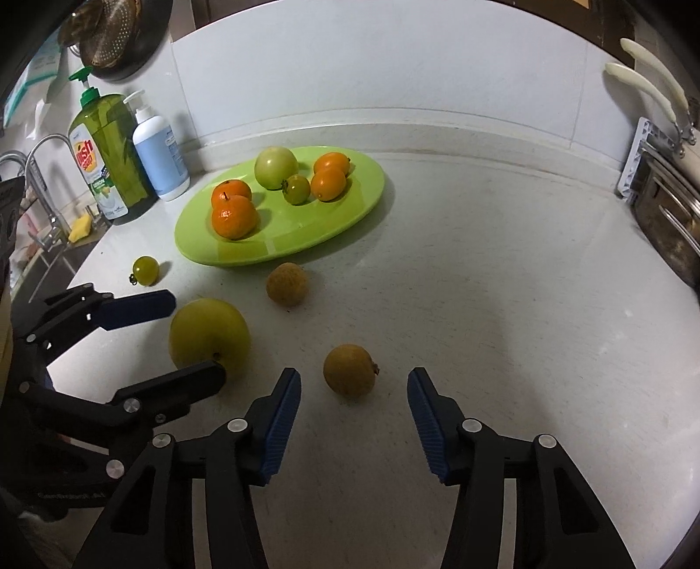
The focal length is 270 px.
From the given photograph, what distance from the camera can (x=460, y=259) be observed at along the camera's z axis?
196mm

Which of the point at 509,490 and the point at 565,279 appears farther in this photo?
the point at 565,279

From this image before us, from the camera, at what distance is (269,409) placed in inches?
3.27

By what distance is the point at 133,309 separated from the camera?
121 mm

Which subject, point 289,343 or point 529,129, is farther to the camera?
point 529,129

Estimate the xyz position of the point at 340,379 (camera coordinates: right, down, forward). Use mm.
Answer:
(-6, 38, 126)

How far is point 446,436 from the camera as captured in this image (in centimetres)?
7.1

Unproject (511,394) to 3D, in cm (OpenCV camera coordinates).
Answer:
(9.1, 5.4, 13.0)

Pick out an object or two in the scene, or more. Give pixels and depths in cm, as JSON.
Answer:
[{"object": "counter", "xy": [481, 262], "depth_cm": 19.3}, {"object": "small brown fruit", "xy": [349, 370], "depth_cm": 12.6}]

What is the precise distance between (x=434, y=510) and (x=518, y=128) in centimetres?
43.5

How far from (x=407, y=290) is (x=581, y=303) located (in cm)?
14.9

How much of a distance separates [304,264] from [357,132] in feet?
0.76

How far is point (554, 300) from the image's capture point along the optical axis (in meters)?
0.17

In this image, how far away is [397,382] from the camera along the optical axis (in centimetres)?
14.3

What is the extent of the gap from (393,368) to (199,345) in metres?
0.10

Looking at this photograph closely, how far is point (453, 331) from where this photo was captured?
0.522 ft

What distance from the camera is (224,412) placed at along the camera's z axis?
0.14 meters

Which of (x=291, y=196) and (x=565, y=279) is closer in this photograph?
(x=565, y=279)
